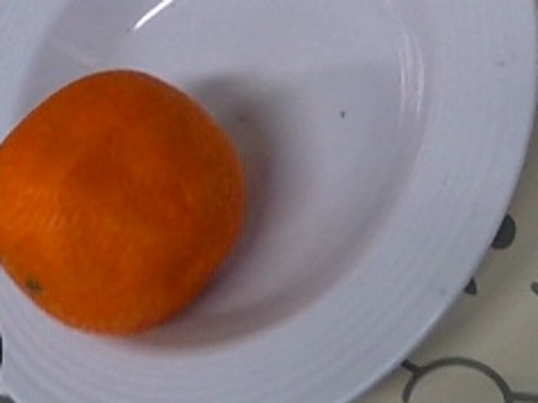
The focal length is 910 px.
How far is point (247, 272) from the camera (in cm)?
28.7
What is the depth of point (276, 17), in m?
0.325
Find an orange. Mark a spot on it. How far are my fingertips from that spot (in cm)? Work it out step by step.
Where the fingertips would meet: pixel (350, 314), depth ~ 10.0 cm
Orange: pixel (112, 190), depth ~ 24.4 cm
Ahead = object depth - fingertip depth = 24.4 - 10.0 = 14.4 cm
Right of the fingertips ~ -5.3 cm
Down from the fingertips ~ -0.1 cm
Straight-line distance = sqrt(ahead**2 + right**2 + down**2) = sqrt(14.4**2 + (-5.3)**2 + (-0.1)**2) = 15.3 cm
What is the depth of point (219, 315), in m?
0.276
